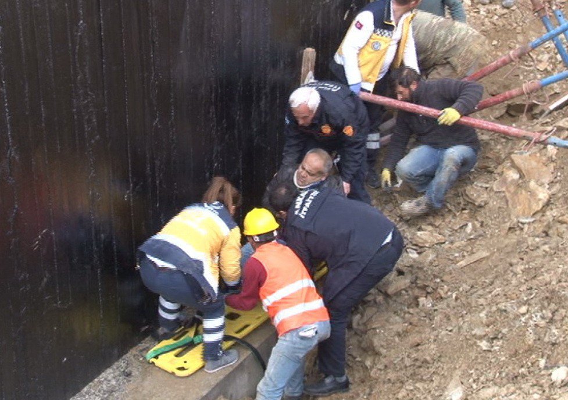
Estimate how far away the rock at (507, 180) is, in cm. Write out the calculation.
Edge pixels: (512, 167), (496, 191)
Physical size ≈ 23.8 cm
Apparent size = √((512 − 496)² + (191 − 167)²) = 29 px
Focal length ≈ 710 px
Distance = focal length × physical size / apparent size = 710 × 23.8 / 29 = 582.7 cm
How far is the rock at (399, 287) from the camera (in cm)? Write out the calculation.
Edge pixels: (385, 292), (411, 277)
Physical size ≈ 22.2 cm
Apparent size = √((411 − 385)² + (292 − 277)²) = 30 px
Distance = focal length × physical size / apparent size = 710 × 22.2 / 30 = 525.4 cm
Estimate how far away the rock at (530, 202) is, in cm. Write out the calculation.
Edge pixels: (504, 195), (549, 195)
Physical size ≈ 35.2 cm
Apparent size = 549 − 504 = 45 px
Distance = focal length × physical size / apparent size = 710 × 35.2 / 45 = 555.4 cm
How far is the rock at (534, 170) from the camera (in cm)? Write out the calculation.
Edge pixels: (510, 159), (554, 171)
Physical size ≈ 36.4 cm
Apparent size = √((554 − 510)² + (171 − 159)²) = 46 px
Distance = focal length × physical size / apparent size = 710 × 36.4 / 46 = 561.8 cm
